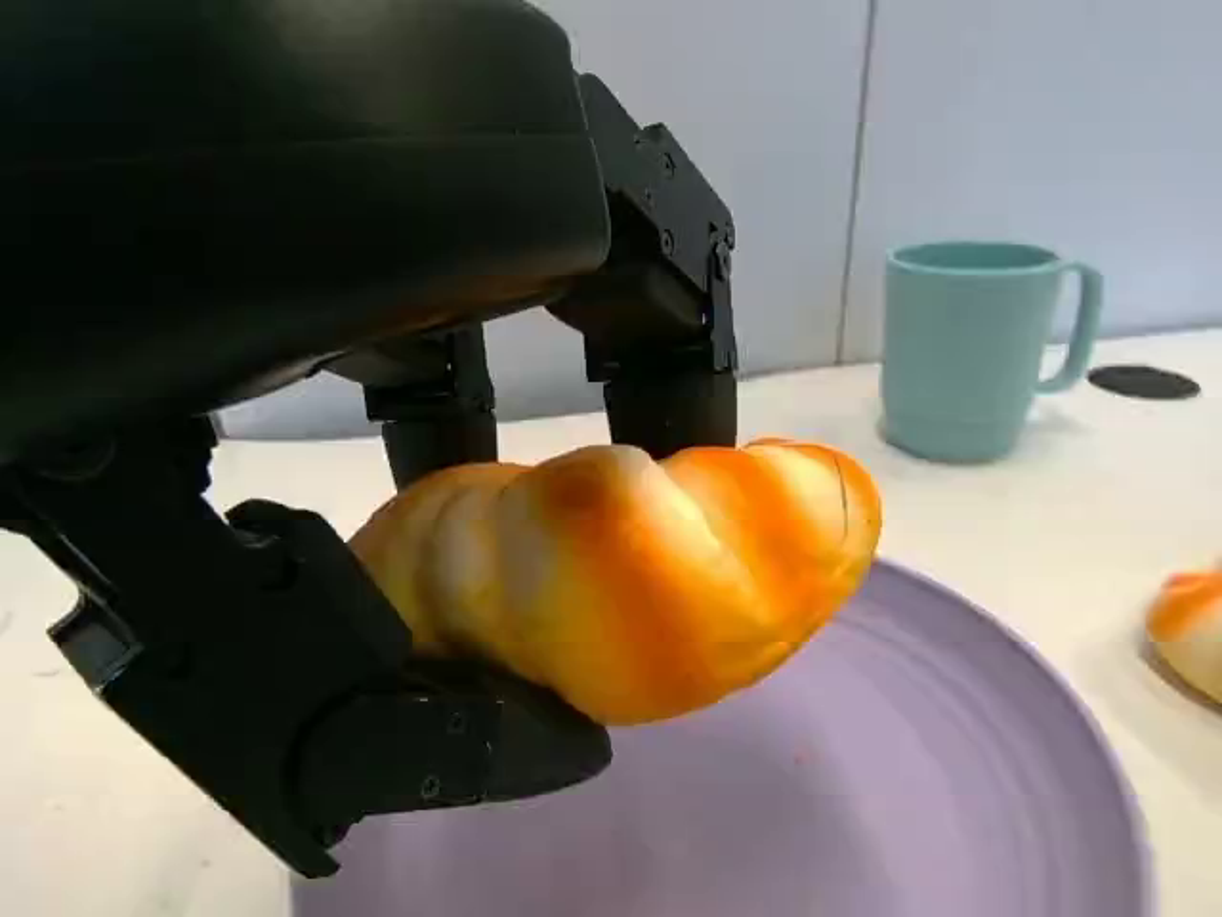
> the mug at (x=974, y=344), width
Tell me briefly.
Around 8 centimeters across.
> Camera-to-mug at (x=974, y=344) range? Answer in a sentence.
I'd say 28 centimeters.
